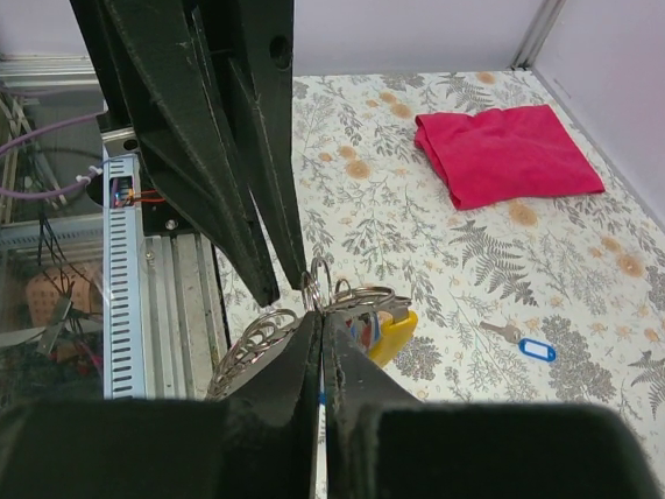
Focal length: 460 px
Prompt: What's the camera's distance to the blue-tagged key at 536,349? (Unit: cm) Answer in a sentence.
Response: The depth at the blue-tagged key at 536,349 is 56.9 cm.

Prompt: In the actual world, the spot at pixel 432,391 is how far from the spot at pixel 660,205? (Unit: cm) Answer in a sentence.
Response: The real-world distance between the spot at pixel 432,391 and the spot at pixel 660,205 is approximately 56.1 cm.

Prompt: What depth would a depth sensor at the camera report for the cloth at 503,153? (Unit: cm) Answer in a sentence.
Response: Looking through the camera, the cloth at 503,153 is about 73.3 cm away.

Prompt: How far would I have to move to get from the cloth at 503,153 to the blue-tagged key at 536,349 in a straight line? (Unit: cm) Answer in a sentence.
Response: Taking depth into account, the cloth at 503,153 and the blue-tagged key at 536,349 are 32.4 cm apart.

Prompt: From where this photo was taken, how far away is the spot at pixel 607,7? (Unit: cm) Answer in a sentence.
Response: Looking through the camera, the spot at pixel 607,7 is about 82.4 cm away.

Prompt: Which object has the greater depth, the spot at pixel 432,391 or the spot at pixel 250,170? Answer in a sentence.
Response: Between the spot at pixel 432,391 and the spot at pixel 250,170, the greater distance from the camera belongs to the spot at pixel 432,391.

